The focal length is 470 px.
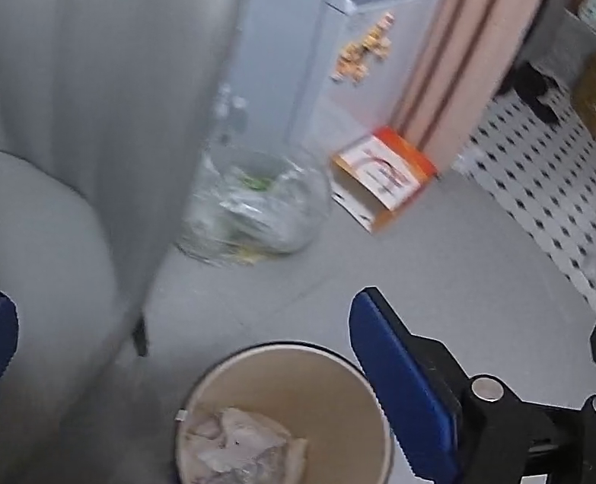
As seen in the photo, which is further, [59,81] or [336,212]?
[336,212]

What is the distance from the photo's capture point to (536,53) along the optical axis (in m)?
2.233

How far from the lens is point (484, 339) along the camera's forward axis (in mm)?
1159

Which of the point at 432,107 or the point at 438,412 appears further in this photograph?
the point at 432,107

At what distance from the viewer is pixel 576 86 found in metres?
2.258

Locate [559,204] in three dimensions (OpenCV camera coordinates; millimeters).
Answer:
(1024, -99, 1612)

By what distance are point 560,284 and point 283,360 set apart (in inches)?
47.06

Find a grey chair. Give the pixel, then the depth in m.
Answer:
(75, 48), 0.421 m

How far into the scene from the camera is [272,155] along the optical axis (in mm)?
928

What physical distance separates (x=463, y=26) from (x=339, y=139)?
1.473 feet

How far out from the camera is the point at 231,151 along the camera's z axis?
99.1 centimetres

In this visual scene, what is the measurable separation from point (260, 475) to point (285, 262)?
0.569 m

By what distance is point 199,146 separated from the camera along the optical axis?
367 millimetres

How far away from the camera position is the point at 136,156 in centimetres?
40.7

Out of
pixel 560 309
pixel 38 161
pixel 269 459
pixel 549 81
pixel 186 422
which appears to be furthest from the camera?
pixel 549 81

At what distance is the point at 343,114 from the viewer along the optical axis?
109.9 centimetres

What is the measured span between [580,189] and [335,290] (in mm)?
1326

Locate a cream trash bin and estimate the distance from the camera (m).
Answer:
[364,474], 0.518 m

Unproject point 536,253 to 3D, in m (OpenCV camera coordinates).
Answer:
(0.795, 0.066, 1.409)
